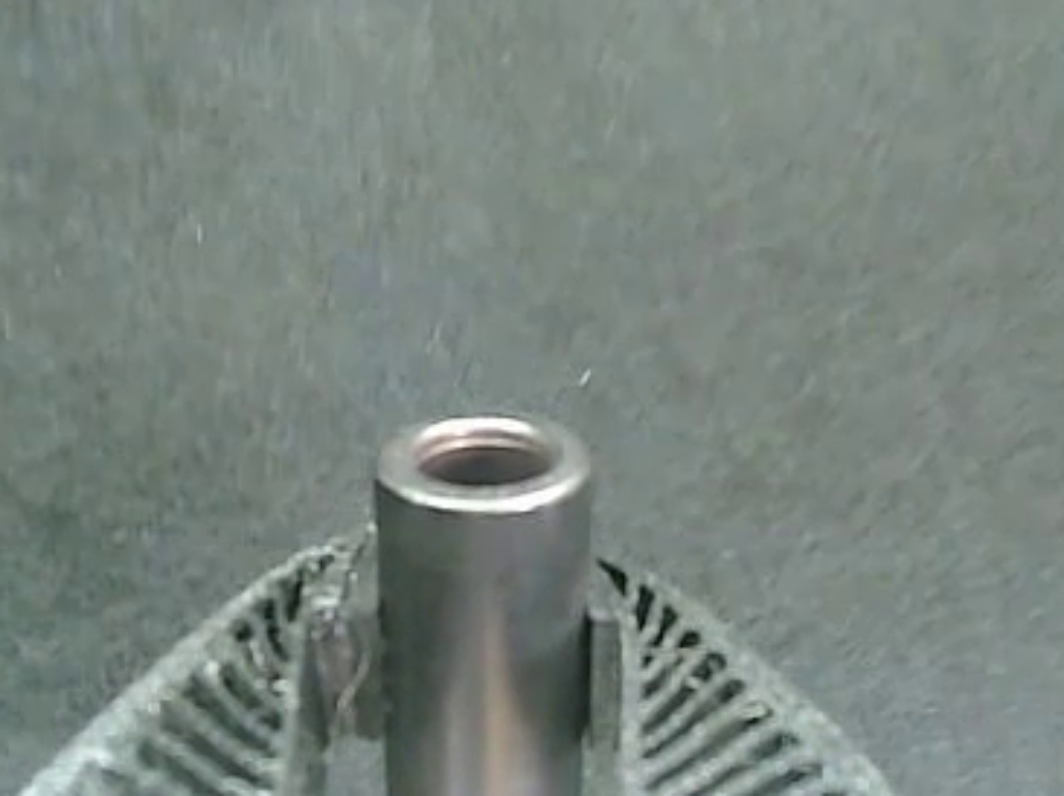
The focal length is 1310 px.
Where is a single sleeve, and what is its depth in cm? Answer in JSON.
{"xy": [484, 704], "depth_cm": 11.6}
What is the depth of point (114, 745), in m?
0.097
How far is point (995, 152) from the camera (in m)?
0.229
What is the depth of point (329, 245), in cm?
19.7
